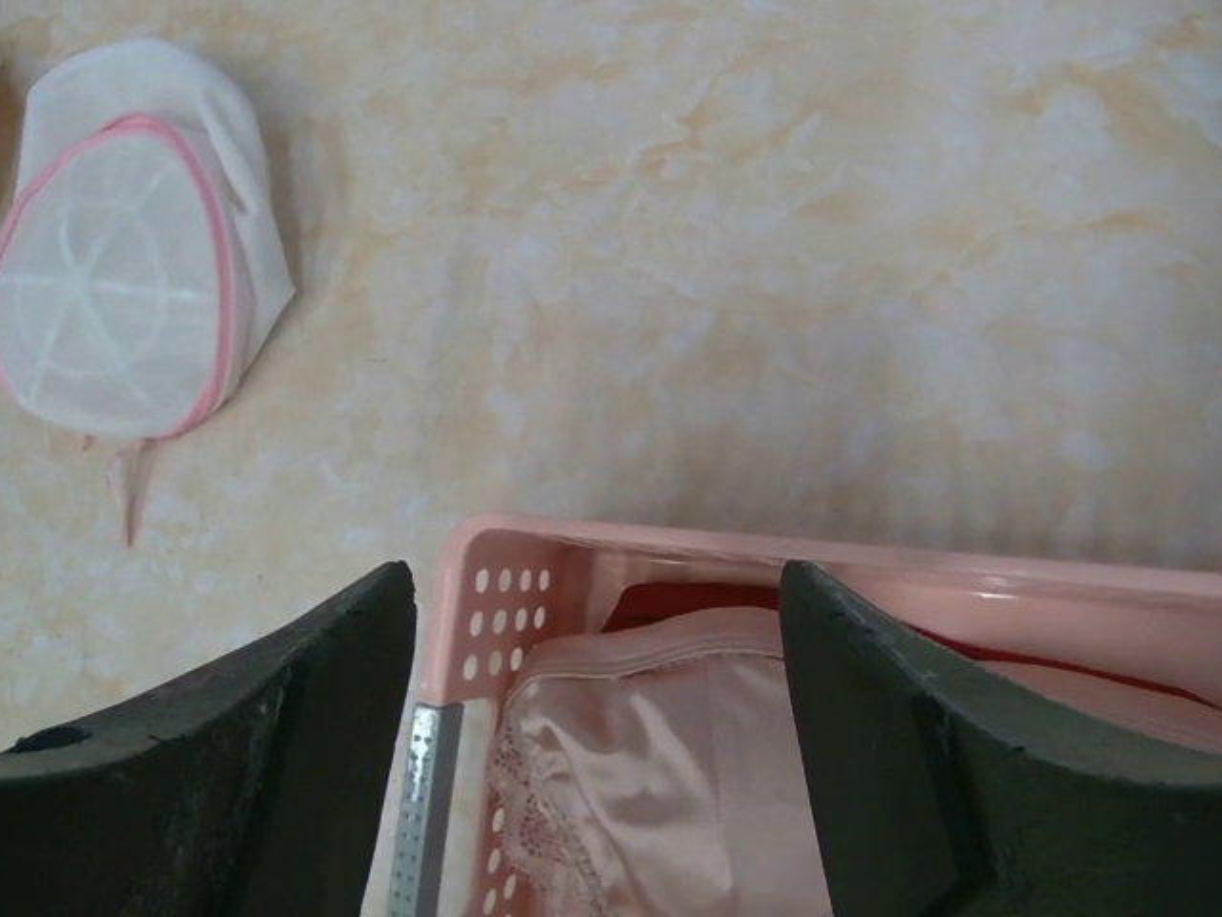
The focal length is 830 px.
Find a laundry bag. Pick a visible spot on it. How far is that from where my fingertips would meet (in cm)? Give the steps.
Where the fingertips would meet: pixel (597, 578), depth ≈ 14.9 cm
Laundry bag: pixel (138, 285), depth ≈ 38.6 cm
Ahead = object depth - fingertip depth = 38.6 - 14.9 = 23.7 cm
Right of the fingertips ≈ -22.3 cm
Down from the fingertips ≈ -10.5 cm
Distance = sqrt(ahead^2 + right^2 + down^2) = sqrt(23.7^2 + (-22.3)^2 + (-10.5)^2) = 34.2 cm
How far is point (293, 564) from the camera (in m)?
0.391
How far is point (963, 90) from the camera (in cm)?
32.3
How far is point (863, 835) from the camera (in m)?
0.100
